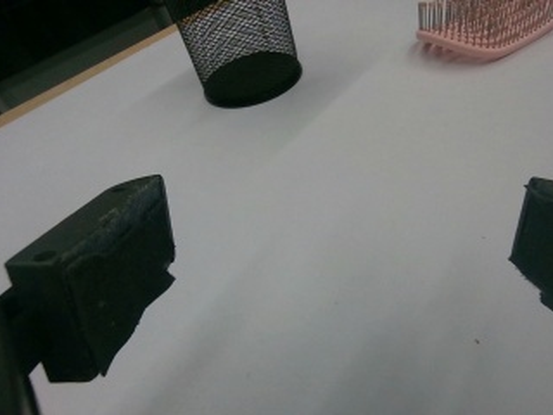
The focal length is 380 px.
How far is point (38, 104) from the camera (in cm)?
41.6
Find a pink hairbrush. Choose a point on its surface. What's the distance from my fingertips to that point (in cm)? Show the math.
Where the fingertips would meet: at (351, 229), depth ≈ 11.2 cm
Pink hairbrush: at (493, 26), depth ≈ 27.0 cm
Forward = object depth − fingertip depth = 27.0 − 11.2 = 15.8 cm
Right of the fingertips ≈ 11.8 cm
Down from the fingertips ≈ -13.7 cm
Total distance = √(forward² + right² + down²) = √(15.8² + 11.8² + (-13.7)²) = 24.0 cm
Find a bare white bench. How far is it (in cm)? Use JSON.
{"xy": [358, 215], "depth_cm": 18.3}
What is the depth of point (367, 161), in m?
0.212
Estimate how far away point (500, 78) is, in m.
0.249
